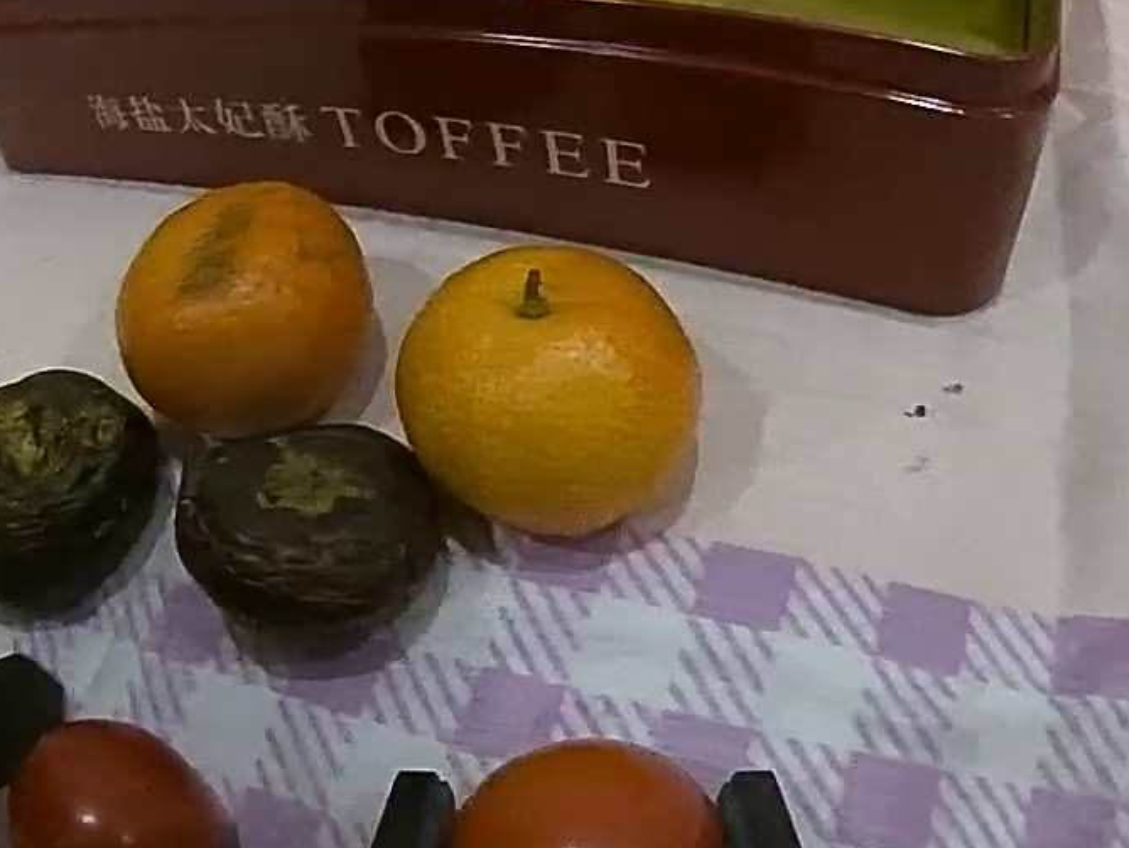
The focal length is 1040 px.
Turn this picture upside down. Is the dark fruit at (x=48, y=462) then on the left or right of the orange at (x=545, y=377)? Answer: right
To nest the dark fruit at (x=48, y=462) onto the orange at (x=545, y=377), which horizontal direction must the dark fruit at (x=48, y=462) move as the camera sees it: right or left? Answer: right
